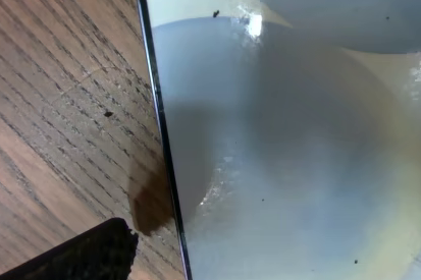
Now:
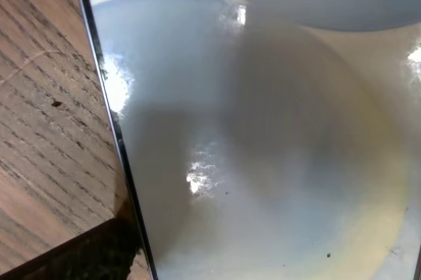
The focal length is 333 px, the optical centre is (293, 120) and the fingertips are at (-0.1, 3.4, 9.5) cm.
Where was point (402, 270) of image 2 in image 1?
out of view
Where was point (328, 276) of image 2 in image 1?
out of view
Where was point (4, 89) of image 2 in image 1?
[63, 100]
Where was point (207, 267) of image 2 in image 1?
[235, 269]
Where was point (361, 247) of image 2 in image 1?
[388, 254]
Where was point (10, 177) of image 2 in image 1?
[61, 181]
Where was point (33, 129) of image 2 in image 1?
[85, 137]
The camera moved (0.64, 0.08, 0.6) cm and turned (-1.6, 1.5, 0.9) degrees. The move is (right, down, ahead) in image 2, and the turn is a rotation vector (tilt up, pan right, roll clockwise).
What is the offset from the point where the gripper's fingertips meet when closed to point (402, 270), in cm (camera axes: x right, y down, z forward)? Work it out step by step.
Same point in image 1: out of view, so can't triangulate
Depth ~ 9.1 cm
Right of the camera = (x - centre x) * depth / focal length = (402 - 293) * 9.1 / 333 = 3.0 cm
Down from the camera = (y - centre y) * depth / focal length = (270 - 120) * 9.1 / 333 = 4.1 cm
From the fingertips = (right, down, depth) - fingertips = (3.0, 4.1, 9.1) - (-0.1, 3.4, 9.5) = (3.1, 0.7, -0.4) cm
Between the fingers? maybe
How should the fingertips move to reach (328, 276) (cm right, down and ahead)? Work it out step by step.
Same point in image 1: out of view, so can't triangulate
Depth ~ 9.0 cm
Right of the camera = (x - centre x) * depth / focal length = (328 - 293) * 9.0 / 333 = 0.9 cm
Down from the camera = (y - centre y) * depth / focal length = (276 - 120) * 9.0 / 333 = 4.2 cm
From the fingertips = (right, down, depth) - fingertips = (0.9, 4.2, 9.0) - (-0.1, 3.4, 9.5) = (1.0, 0.8, -0.5) cm
Between the fingers? yes
